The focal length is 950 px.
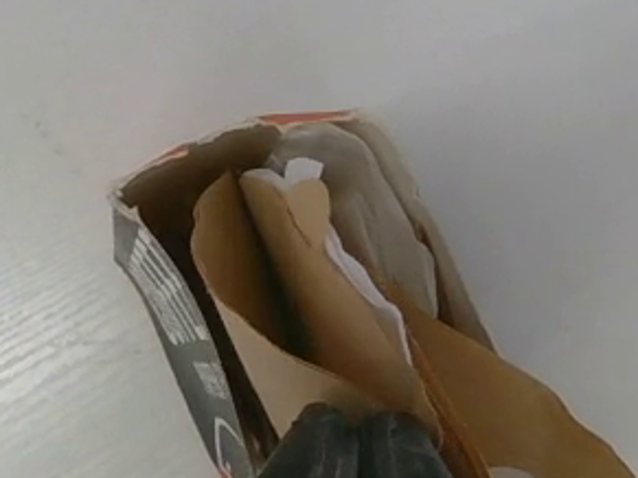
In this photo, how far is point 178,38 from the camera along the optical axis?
0.328 metres

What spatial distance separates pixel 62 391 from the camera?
0.313m

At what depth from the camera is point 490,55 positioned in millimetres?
345

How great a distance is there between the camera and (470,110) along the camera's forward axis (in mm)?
342

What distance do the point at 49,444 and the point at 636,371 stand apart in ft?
0.690

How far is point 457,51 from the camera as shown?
0.343 meters

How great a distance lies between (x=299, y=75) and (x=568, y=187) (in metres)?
0.106

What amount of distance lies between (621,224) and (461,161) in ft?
0.215

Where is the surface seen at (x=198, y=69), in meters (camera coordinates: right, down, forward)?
(-0.040, -0.057, 0.328)

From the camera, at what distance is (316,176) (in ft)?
0.627

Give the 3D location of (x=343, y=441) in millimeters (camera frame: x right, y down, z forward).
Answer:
(3, 28, 127)

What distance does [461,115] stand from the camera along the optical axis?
34.1cm

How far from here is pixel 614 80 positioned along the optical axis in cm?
35.1

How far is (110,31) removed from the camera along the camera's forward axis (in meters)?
0.325

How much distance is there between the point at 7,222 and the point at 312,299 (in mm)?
183

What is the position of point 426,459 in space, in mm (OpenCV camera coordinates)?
(14, 28, 118)

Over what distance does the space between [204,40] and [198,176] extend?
14.8 centimetres

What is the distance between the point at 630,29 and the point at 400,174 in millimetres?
188
